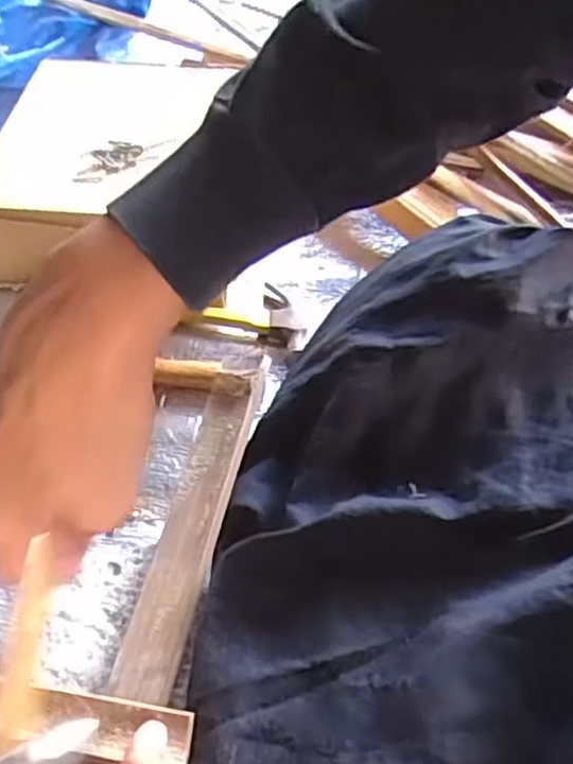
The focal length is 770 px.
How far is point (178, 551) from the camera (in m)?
0.490
